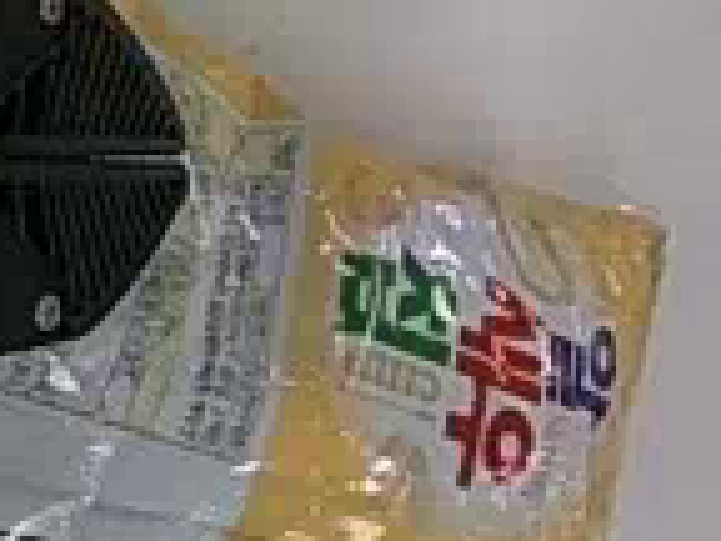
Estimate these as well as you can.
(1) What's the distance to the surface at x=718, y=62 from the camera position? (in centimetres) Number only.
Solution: 38.1
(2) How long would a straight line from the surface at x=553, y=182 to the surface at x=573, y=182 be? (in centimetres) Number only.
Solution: 0.8
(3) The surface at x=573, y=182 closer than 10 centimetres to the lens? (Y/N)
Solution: N.
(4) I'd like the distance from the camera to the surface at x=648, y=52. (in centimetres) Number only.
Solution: 36.2
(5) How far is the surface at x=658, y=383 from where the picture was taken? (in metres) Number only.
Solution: 0.356
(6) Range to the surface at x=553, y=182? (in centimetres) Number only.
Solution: 33.7
